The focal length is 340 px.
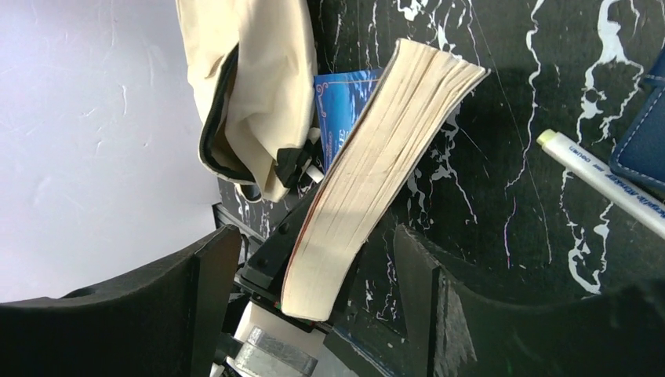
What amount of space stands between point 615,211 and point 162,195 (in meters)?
0.794

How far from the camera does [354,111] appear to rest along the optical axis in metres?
0.290

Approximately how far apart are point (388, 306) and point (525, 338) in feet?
1.107

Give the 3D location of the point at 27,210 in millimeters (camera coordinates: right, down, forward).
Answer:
(-572, 35, 630)

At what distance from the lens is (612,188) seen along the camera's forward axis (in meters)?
0.176

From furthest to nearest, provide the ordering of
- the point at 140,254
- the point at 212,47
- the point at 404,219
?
the point at 140,254, the point at 212,47, the point at 404,219

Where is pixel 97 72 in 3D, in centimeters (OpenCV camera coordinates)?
(-45.3, -22.9, 64.6)

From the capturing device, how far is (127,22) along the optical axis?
0.656 meters

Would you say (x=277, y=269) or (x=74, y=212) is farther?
(x=74, y=212)

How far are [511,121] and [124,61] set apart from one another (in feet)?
2.381

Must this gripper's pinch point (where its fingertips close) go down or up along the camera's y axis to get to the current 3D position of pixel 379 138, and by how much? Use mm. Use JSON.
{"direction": "up", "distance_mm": 42}

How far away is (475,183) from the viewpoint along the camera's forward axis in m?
0.252

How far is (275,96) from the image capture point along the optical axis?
0.364m

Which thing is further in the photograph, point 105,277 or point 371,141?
point 105,277

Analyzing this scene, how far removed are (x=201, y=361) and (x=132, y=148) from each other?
0.728 metres

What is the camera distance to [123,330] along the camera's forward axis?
66 millimetres

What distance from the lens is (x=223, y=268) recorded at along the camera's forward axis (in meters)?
0.128

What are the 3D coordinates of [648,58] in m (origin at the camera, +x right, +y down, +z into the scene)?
(0.151, -0.064, 0.162)

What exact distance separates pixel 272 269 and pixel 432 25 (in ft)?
0.693

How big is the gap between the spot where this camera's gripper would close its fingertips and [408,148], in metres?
0.057

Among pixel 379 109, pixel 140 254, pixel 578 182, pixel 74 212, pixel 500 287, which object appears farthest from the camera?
pixel 140 254

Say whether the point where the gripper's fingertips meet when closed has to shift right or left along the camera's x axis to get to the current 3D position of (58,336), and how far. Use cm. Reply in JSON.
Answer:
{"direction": "left", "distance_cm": 3.4}

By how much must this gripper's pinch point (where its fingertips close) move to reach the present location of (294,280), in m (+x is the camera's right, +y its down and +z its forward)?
(-0.012, 0.028, 0.028)

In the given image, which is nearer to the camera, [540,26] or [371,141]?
[371,141]

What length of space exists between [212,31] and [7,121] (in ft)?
1.442

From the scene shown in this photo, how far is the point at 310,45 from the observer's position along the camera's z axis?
1.064 feet

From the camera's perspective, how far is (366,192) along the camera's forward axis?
161 millimetres
